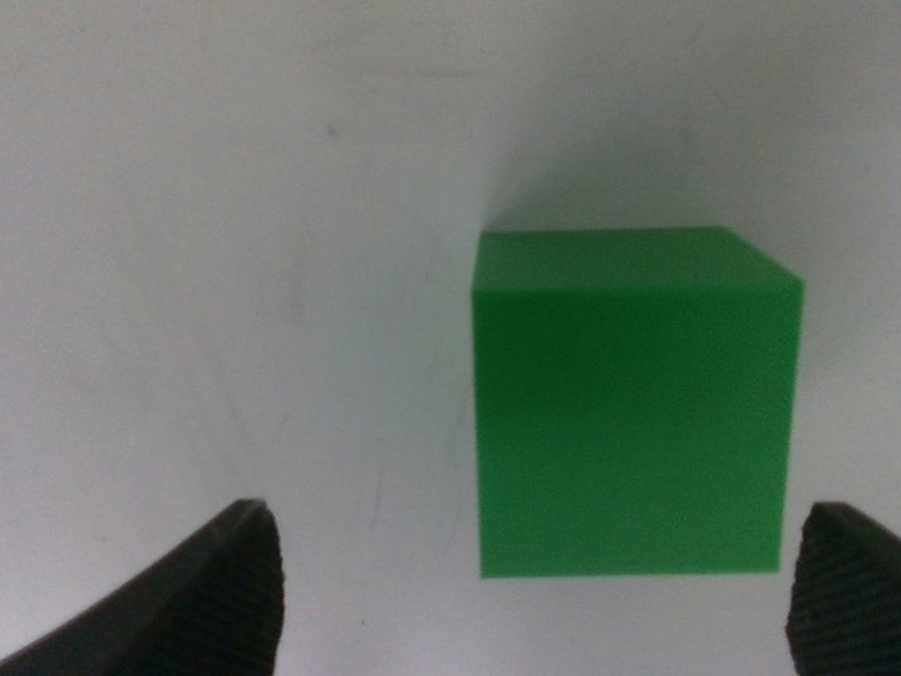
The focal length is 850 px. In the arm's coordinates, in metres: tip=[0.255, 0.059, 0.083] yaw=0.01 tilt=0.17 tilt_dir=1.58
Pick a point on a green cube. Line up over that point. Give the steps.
Green cube: pixel (631, 402)
Where the gripper would land: (526, 519)
Error right in the picture: about 0.016 m
Error up in the picture: about 0.020 m
Picture right, in the arm's axes = (cos(yaw), sin(yaw)) = (cos(0.01), sin(0.01)) = (1.000, 0.010)
Picture up, in the arm's axes = (-sin(yaw), cos(yaw)) = (-0.010, 1.000)
Move = error right * picture right + error up * picture up = 0.016 * (1.000, 0.010) + 0.020 * (-0.010, 1.000) = (0.016, 0.020) m
New position = tip + move = (0.255, 0.059) + (0.016, 0.020) = (0.271, 0.079) m
Distance to move = sqrt(0.016^2 + 0.020^2) = 0.026 m
Lined up before the move (within 0.02 m)? 0.026 >= 0.02, so no
